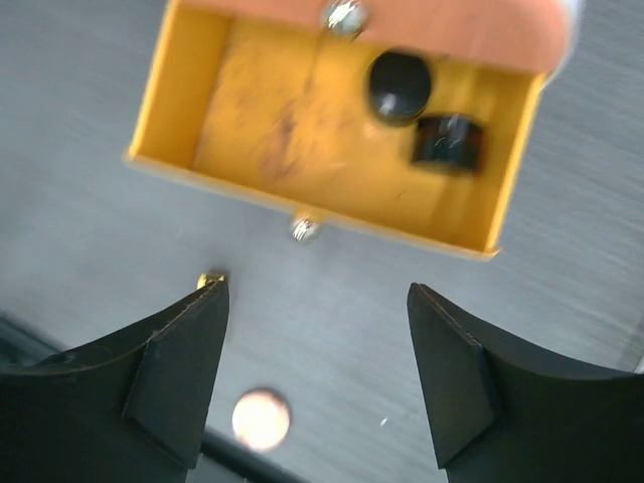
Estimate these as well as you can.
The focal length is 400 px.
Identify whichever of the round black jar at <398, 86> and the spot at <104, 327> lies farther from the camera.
I'd go with the spot at <104, 327>.
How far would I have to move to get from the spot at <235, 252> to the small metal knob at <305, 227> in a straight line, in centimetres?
Just about 17.2 cm.
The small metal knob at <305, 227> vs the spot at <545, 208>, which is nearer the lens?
The small metal knob at <305, 227> is nearer the lens.
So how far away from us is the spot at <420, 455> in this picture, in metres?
Close to 0.394 m.
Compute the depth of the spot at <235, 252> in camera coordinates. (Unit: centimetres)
Looks like 40.5 cm.
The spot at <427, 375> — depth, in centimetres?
12.0 cm, roughly.
